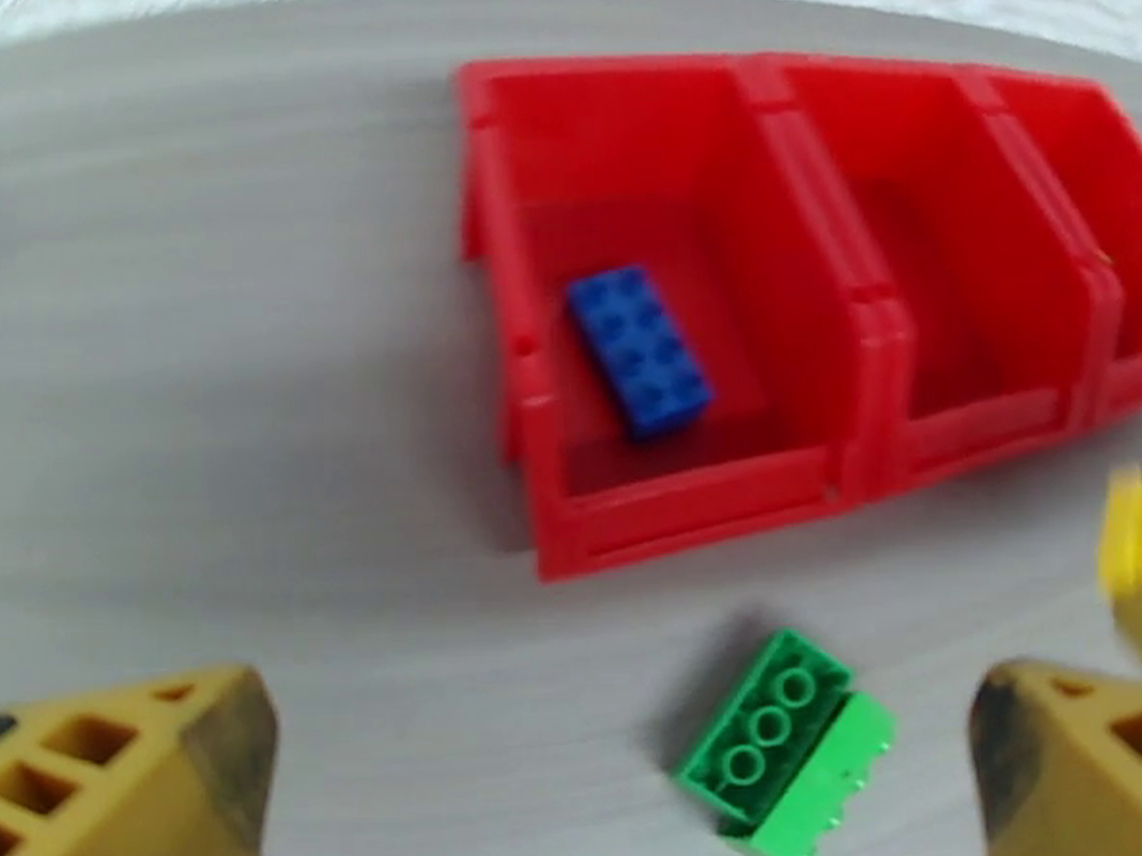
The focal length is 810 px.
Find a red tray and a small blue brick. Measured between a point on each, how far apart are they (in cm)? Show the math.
Red tray: at (832, 299), depth ≈ 26.5 cm
Small blue brick: at (646, 364), depth ≈ 29.7 cm
Difference across the image ≈ 6.5 cm
Depth difference = 29.7 - 26.5 = 3.2 cm
Total distance = √(difference across the image² + depth difference²) = √(6.5² + 3.2²) = 7.2 cm
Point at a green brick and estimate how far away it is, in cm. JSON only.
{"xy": [796, 740], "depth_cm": 23.6}
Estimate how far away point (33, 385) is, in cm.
26.6
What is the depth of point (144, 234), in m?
0.313
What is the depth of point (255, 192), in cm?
33.5
